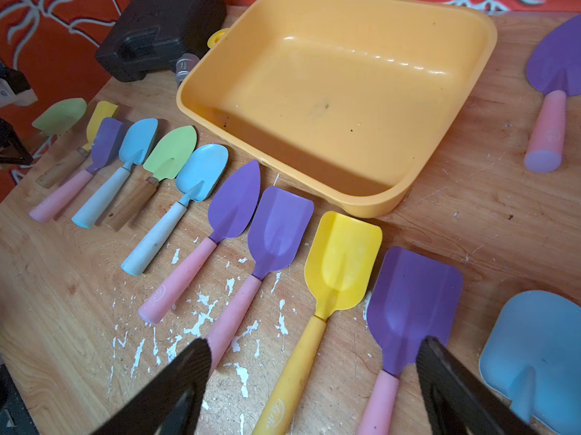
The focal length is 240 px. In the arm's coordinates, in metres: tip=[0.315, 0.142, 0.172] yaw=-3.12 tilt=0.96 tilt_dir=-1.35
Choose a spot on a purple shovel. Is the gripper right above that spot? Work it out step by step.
Purple shovel: at (417, 293)
Where the gripper would land: (359, 348)
Gap right in the image ≈ 0.057 m
Gap up in the image ≈ 0.043 m
Image right, in the arm's axes = (cos(yaw), sin(yaw)) = (cos(-3.12), sin(-3.12)) = (-1.000, -0.022)
Image up, in the arm's axes = (-sin(yaw), cos(yaw)) = (0.022, -1.000)
Move = gap right × image right + gap up × image up = 0.057 × (-1.000, -0.022) + 0.043 × (0.022, -1.000) = (-0.056, -0.044) m
Goal = tip + move = (0.315, 0.142) + (-0.056, -0.044) = (0.259, 0.098) m
Distance to move = √((-0.056)² + (-0.044)²) = 0.071 m
Lined up (within 0.02 m)? 0.071 ≥ 0.02, so no
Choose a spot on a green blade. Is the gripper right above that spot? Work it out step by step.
Green blade: at (165, 162)
Where the gripper would land: (359, 348)
Gap right in the image ≈ -0.298 m
Gap up in the image ≈ 0.251 m
Image right, in the arm's axes = (cos(yaw), sin(yaw)) = (cos(-3.12), sin(-3.12)) = (-1.000, -0.022)
Image up, in the arm's axes = (-sin(yaw), cos(yaw)) = (0.022, -1.000)
Move = gap right × image right + gap up × image up = -0.298 × (-1.000, -0.022) + 0.251 × (0.022, -1.000) = (0.304, -0.244) m
Goal = tip + move = (0.315, 0.142) + (0.304, -0.244) = (0.619, -0.102) m
Distance to move = √(0.304² + (-0.244)²) = 0.390 m
Lined up (within 0.02 m)? 0.390 ≥ 0.02, so no
